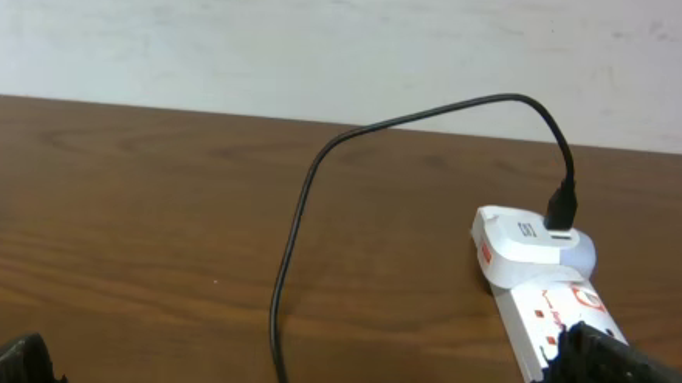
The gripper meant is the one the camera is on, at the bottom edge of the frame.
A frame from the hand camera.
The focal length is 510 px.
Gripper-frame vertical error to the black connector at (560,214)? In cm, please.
Down: 7.9 centimeters.
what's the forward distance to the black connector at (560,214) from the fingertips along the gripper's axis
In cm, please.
22.6 centimeters.
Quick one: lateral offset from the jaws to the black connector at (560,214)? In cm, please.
Right: 17.4 centimeters.
